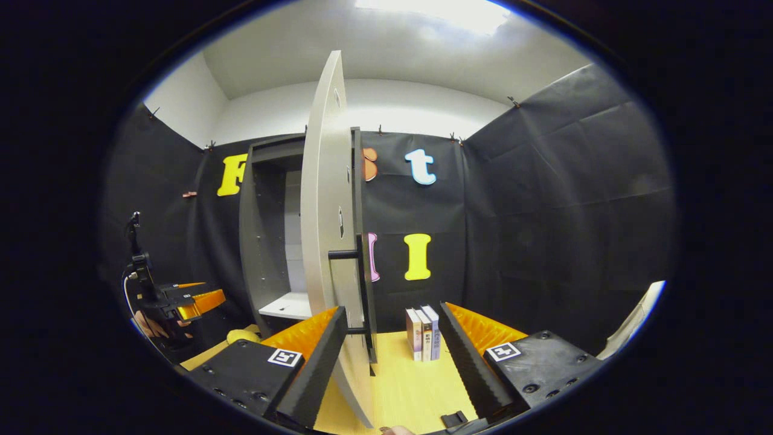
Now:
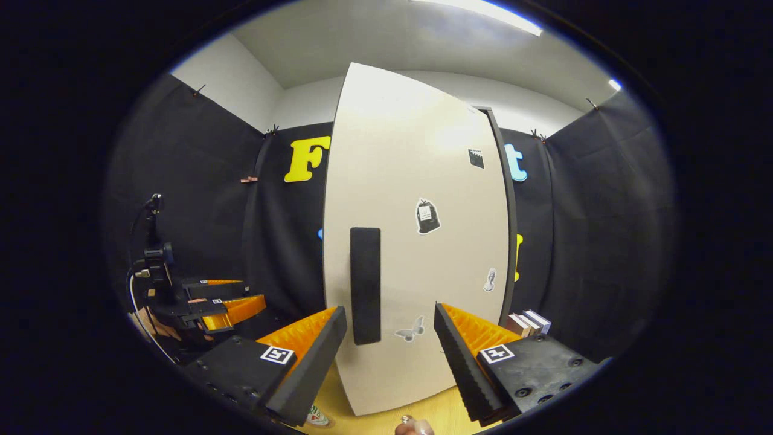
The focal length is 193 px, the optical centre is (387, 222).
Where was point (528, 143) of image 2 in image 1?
[442, 147]
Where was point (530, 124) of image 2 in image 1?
[451, 127]
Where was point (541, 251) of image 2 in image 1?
[455, 248]
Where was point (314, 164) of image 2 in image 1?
[240, 179]
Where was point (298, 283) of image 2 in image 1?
[232, 285]
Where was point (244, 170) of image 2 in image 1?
[186, 185]
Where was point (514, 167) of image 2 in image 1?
[420, 172]
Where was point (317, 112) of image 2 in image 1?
[248, 127]
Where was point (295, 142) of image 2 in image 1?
[226, 158]
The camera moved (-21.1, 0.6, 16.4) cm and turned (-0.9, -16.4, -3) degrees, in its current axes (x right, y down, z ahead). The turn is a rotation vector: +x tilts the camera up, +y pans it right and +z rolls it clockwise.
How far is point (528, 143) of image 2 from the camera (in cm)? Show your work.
Same point in image 1: (442, 147)
Lens distortion: too large to triangulate
Estimated depth: about 119.7 cm
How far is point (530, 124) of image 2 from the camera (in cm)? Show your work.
Same point in image 1: (451, 127)
Lens distortion: too large to triangulate
Estimated depth: about 129.3 cm
